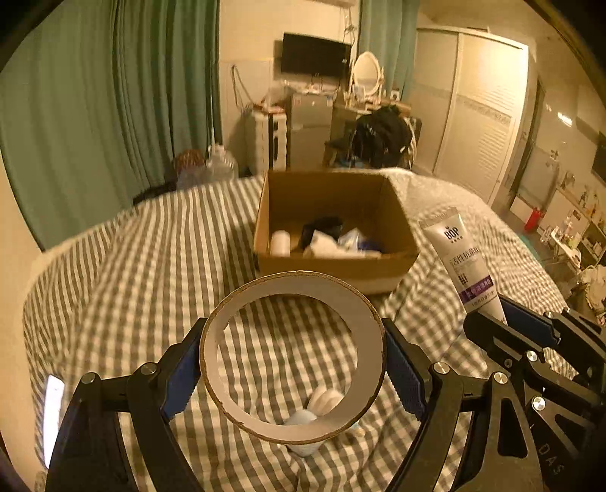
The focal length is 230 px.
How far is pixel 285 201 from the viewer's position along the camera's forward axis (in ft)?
1.399

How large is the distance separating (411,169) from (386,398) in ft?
10.033

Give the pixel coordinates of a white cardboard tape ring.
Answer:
(364, 333)

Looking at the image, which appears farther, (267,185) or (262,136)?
(262,136)

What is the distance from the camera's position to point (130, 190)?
1.643 meters

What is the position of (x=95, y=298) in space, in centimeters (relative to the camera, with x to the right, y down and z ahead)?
(-24.4, 4.8, 20.7)

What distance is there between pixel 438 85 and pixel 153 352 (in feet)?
10.357

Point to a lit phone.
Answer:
[53, 409]

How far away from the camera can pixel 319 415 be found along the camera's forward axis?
0.690 ft

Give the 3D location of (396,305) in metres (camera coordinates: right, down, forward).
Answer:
(0.167, 0.075, 0.349)

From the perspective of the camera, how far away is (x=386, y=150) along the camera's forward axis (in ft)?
4.211

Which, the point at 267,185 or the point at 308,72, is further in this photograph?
the point at 308,72

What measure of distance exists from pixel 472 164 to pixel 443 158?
40.0cm

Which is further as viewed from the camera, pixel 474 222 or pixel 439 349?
pixel 474 222

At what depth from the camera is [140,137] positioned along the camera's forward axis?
1.567m

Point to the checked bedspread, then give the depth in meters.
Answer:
(152, 265), 0.290 meters

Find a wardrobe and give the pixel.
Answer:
(481,114)

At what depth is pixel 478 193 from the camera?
1821mm

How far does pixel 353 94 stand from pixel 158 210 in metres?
2.341

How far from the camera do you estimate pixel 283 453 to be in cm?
18.6

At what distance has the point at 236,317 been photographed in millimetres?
305

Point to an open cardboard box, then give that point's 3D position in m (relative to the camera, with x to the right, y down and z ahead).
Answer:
(398,261), at (0.134, 0.003, 0.279)
